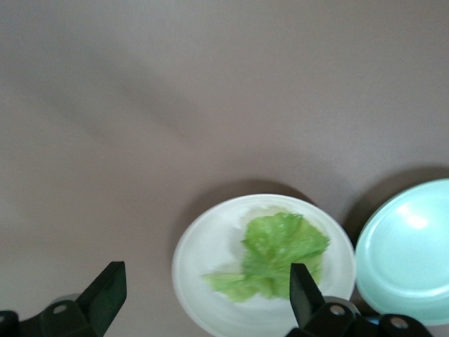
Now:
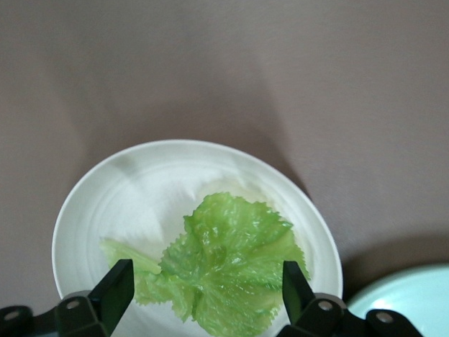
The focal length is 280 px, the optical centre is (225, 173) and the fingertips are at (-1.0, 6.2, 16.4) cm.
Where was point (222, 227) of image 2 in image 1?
[264, 236]
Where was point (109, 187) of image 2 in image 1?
[191, 248]
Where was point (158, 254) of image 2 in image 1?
[237, 268]
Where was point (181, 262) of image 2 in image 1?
[252, 266]
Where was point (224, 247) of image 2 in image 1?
[271, 246]
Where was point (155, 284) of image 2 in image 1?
[244, 286]
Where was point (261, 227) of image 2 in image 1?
[285, 225]
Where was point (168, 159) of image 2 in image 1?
[217, 216]
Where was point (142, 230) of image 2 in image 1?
[220, 260]
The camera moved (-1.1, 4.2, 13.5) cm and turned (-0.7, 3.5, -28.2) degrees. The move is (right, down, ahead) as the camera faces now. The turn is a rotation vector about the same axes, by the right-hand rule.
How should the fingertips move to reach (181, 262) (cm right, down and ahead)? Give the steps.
Same point in image 1: (252, 266)
Lens distortion: small
Without the rotation = (252, 266) rotated by (0.7, -3.5, 28.2) degrees = (189, 260)
Shift in x = 189 - 181 = 8 px, too small to triangulate
Depth by eye ~ 20.4 cm
Right of the camera = (x - centre x) * depth / focal length = (181 - 225) * 20.4 / 280 = -3.2 cm
Down from the camera = (y - centre y) * depth / focal length = (262 - 173) * 20.4 / 280 = 6.5 cm
From the fingertips = (right, down, depth) - fingertips = (-3.2, 6.5, 20.4) - (-1.0, 6.2, 16.4) = (-2.2, 0.3, 4.0) cm
Is that point where the fingertips would close? no
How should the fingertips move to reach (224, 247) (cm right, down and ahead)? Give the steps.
Same point in image 1: (271, 246)
Lens distortion: small
Without the rotation = (271, 246) rotated by (0.7, -3.5, 28.2) degrees = (215, 251)
Shift in x = 215 - 224 = -9 px, too small to triangulate
Depth by eye ~ 21.1 cm
Right of the camera = (x - centre x) * depth / focal length = (224 - 225) * 21.1 / 280 = -0.1 cm
Down from the camera = (y - centre y) * depth / focal length = (247 - 173) * 21.1 / 280 = 5.6 cm
From the fingertips = (right, down, depth) - fingertips = (-0.1, 5.6, 21.1) - (-1.0, 6.2, 16.4) = (0.9, -0.6, 4.7) cm
Is that point where the fingertips would close? no
